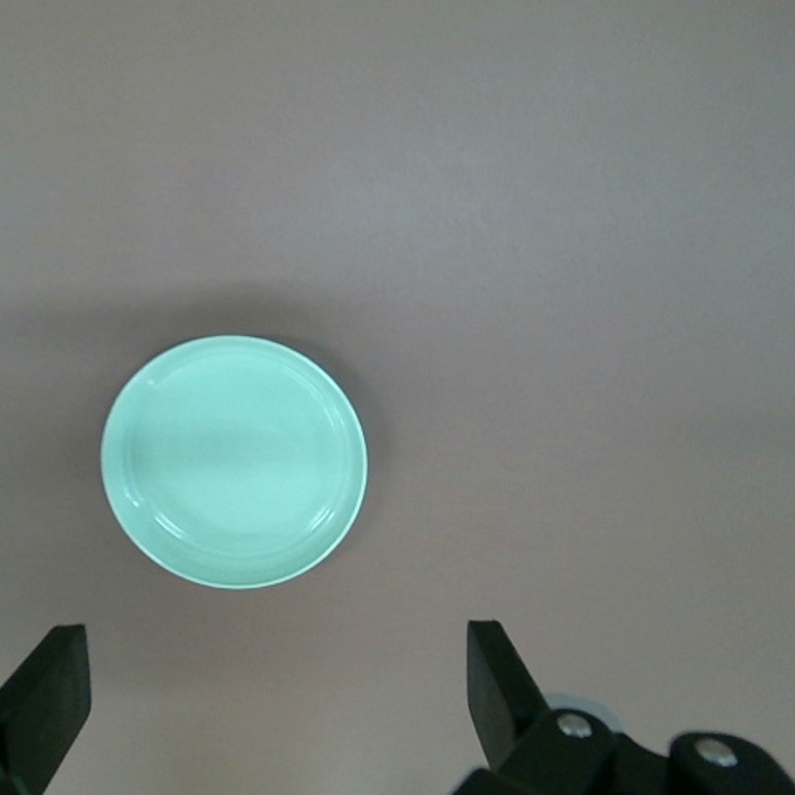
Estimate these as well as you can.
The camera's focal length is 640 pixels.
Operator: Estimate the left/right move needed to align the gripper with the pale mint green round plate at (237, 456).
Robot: Left: 0.050 m
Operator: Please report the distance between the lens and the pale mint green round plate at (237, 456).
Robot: About 0.499 m
